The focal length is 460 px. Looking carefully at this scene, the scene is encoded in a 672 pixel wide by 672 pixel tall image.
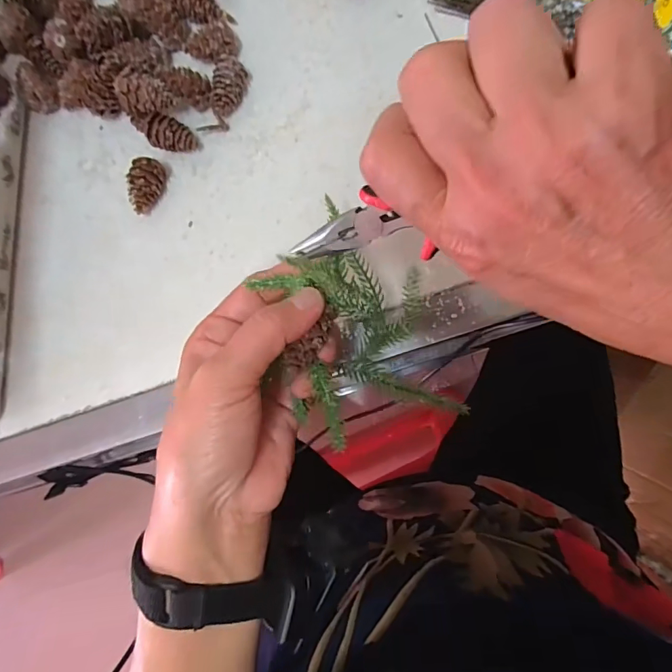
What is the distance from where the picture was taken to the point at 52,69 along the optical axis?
321 millimetres

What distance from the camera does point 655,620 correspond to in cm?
24.8

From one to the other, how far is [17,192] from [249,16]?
20.9cm

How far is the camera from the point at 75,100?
1.063 feet

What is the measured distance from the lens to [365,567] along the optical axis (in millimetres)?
281

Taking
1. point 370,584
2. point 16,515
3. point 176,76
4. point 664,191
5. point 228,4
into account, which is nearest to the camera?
point 664,191

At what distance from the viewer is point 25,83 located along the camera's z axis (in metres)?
0.315

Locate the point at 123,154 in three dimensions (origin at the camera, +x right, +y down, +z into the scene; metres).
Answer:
(-0.152, -0.129, 0.327)

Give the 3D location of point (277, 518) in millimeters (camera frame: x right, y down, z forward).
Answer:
(-61, 190, 476)

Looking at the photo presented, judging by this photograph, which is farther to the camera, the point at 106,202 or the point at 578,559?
the point at 106,202

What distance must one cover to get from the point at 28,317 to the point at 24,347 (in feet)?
0.072

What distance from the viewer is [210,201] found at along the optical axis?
0.316m

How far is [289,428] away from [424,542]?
0.416 ft

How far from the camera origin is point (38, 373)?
0.322m

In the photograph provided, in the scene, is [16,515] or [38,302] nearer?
[38,302]

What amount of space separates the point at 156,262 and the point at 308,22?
198mm

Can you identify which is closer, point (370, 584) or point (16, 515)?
point (370, 584)

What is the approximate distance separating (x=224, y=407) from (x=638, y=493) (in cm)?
68.2

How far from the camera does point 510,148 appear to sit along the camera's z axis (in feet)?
0.424

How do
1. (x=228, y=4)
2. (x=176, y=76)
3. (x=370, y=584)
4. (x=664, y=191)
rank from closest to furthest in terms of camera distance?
(x=664, y=191), (x=370, y=584), (x=176, y=76), (x=228, y=4)

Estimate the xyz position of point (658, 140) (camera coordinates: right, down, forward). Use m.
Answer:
(0.076, -0.046, 0.108)

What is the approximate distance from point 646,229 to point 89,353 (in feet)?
1.058

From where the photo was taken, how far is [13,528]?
1088 millimetres
